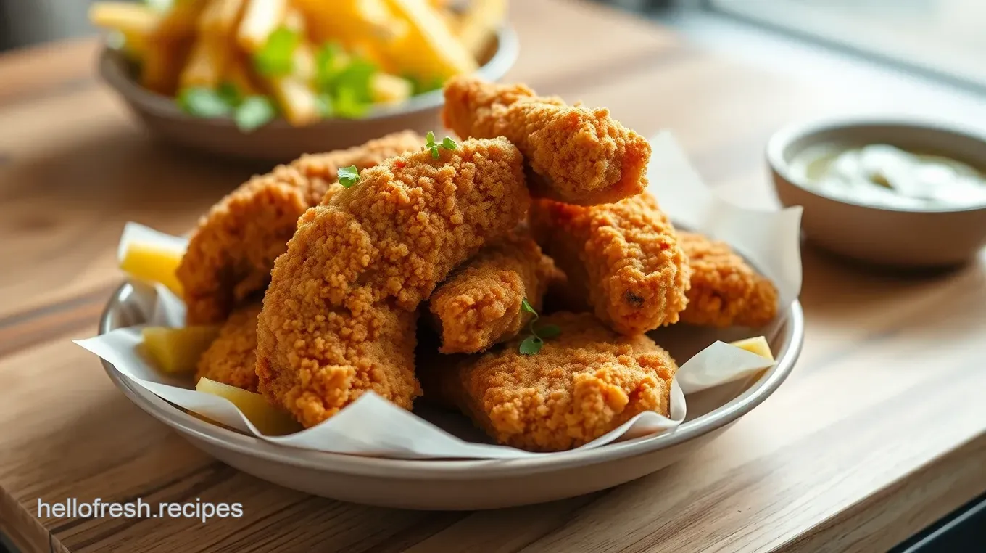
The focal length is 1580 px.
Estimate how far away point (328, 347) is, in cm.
51.6
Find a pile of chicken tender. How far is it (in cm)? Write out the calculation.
Pixel: (463, 274)
Endpoints: (177, 274), (759, 274)
Apparent size = 759 − 177 = 582 px
Actual size ≈ 20.1 cm
Distance = focal length × actual size ÷ apparent size = 1580 × 20.1 ÷ 582 = 54.6 cm
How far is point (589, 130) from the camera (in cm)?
53.7
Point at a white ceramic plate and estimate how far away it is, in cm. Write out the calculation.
Pixel: (470, 472)
Endpoints: (125, 393), (780, 383)
Apparent size = √((780 − 125)² + (393 − 383)²) = 655 px
Actual size ≈ 21.3 cm
Distance = focal length × actual size ÷ apparent size = 1580 × 21.3 ÷ 655 = 51.4 cm
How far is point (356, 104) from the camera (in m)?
0.811
